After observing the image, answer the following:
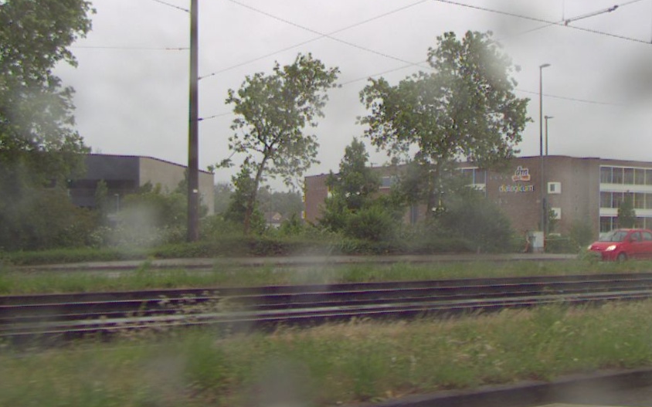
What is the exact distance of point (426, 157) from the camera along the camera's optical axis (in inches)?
1556

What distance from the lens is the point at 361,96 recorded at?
1569 inches

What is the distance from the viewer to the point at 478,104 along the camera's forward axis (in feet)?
122

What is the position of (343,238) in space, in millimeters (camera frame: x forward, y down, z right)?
(36306, 1580, 796)

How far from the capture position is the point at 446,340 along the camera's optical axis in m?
7.41

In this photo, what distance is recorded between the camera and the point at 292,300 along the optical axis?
12355 mm

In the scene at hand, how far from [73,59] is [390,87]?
670 inches

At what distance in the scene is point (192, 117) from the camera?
33.0m

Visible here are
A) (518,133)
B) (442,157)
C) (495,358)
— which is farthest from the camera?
(442,157)

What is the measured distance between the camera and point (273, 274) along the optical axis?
15724 mm

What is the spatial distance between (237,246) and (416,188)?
38.7ft

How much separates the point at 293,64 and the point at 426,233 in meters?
11.7

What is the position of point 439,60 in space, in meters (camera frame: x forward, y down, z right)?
(40.19, -7.17, 5.94)

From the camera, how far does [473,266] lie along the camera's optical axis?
1826 centimetres

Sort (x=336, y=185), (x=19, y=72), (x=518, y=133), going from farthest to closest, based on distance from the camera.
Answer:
(x=336, y=185) > (x=518, y=133) > (x=19, y=72)

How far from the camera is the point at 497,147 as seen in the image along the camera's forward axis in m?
39.9

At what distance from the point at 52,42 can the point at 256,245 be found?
11.8 m

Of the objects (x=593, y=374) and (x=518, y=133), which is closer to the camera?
(x=593, y=374)

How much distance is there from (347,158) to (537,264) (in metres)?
30.6

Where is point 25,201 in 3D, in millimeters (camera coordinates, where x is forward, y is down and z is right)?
(33215, -110, -13349)

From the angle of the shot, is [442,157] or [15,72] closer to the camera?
[15,72]

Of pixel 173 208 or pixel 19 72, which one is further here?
pixel 173 208

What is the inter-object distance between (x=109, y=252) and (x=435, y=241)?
16768 mm
